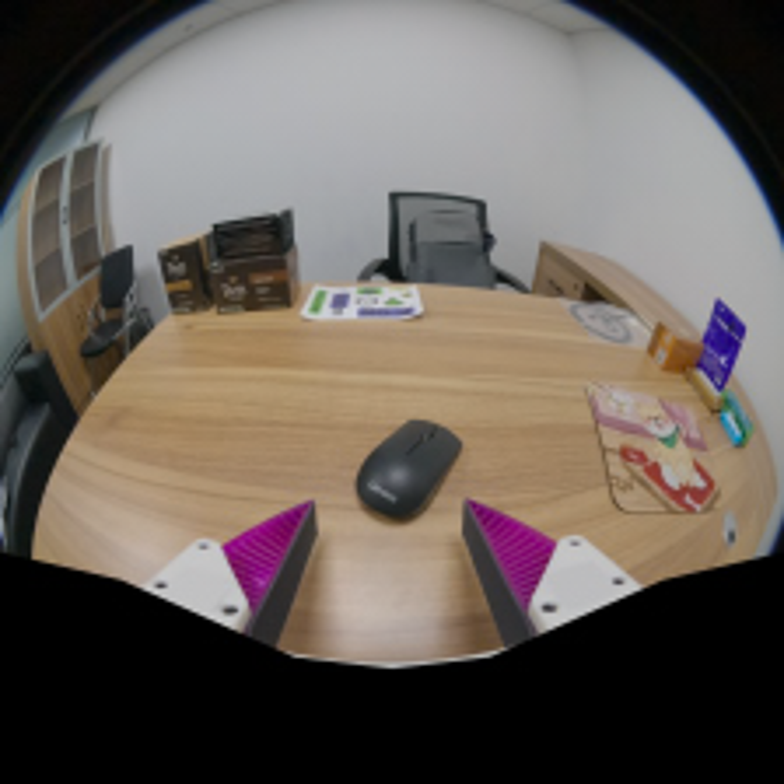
- How wide is the dark mouse from the gripper's point of view? Roughly is fine.
- about 2 inches
- Looking at this photo, what's the depth of the dark mouse? Roughly is fine.
- about 9 inches
